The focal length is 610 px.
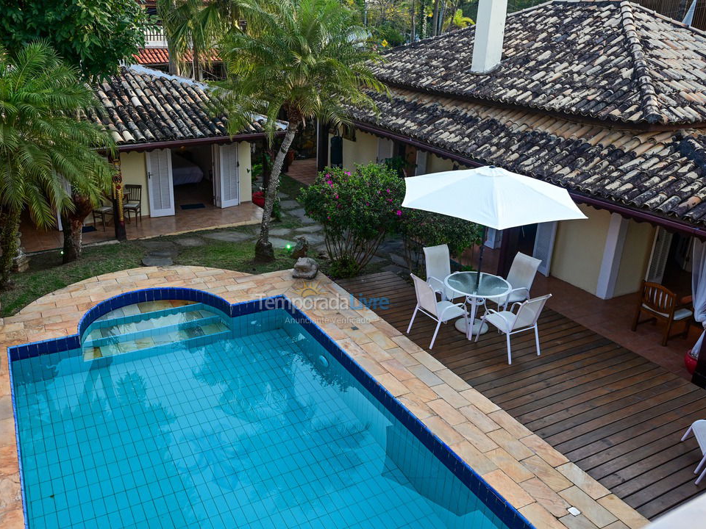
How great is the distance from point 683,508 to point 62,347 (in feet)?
34.3

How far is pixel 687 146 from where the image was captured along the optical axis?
10469mm

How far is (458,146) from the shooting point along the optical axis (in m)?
13.3

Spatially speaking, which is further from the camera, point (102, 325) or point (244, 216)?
point (244, 216)

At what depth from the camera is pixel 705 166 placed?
9849 millimetres

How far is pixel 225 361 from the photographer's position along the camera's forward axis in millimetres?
10521

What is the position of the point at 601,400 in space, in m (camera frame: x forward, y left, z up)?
(9.21, -3.70, -2.02)

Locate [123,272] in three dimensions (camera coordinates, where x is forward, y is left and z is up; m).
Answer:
(13.02, 5.00, -0.17)

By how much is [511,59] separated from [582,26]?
1878 millimetres

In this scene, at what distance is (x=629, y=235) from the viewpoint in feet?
39.9

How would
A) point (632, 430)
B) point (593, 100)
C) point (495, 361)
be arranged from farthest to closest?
point (593, 100), point (495, 361), point (632, 430)

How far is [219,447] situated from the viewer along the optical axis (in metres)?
8.35

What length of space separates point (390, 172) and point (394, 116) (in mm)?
3666

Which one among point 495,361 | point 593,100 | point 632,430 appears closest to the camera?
point 632,430

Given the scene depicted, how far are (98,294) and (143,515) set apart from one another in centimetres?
594

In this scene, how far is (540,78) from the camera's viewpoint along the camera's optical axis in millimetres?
13800

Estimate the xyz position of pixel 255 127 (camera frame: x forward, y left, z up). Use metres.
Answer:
(16.63, 2.69, 3.78)

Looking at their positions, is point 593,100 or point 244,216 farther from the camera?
point 244,216

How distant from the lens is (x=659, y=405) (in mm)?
9105

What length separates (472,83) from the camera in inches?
589

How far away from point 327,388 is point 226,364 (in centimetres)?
188

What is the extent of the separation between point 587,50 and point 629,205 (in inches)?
233

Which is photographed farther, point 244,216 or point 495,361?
point 244,216
